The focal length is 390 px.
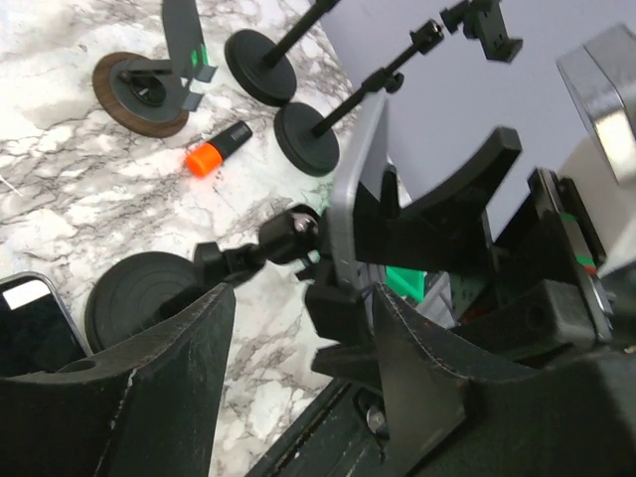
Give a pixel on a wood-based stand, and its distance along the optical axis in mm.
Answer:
(140, 89), 378 mm

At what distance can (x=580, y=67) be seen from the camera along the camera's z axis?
13.5 cm

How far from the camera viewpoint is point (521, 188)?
0.65 metres

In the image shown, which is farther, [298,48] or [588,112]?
[298,48]

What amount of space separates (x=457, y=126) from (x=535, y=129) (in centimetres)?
12.1

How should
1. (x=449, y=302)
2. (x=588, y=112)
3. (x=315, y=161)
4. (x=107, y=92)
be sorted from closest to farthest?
(x=588, y=112)
(x=107, y=92)
(x=315, y=161)
(x=449, y=302)

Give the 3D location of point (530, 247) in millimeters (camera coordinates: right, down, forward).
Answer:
(91, 2, 169)

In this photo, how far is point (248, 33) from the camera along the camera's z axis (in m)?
0.53

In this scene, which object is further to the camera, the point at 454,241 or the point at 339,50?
the point at 339,50

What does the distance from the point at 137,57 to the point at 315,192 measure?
0.848 ft

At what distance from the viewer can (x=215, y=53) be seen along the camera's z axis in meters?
0.49

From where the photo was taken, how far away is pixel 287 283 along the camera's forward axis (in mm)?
447

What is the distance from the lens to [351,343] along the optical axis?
0.18 meters

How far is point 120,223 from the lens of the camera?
1.103 ft

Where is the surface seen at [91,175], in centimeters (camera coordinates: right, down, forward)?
(-19.7, -5.8, 33.2)

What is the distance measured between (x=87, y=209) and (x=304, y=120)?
0.31 metres

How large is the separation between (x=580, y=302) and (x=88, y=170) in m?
0.36

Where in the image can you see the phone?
(353, 188)

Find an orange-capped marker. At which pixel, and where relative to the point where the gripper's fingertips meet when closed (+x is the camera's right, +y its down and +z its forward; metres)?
(214, 150), offset (-0.107, -0.117, 0.264)

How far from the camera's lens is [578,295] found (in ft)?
0.42
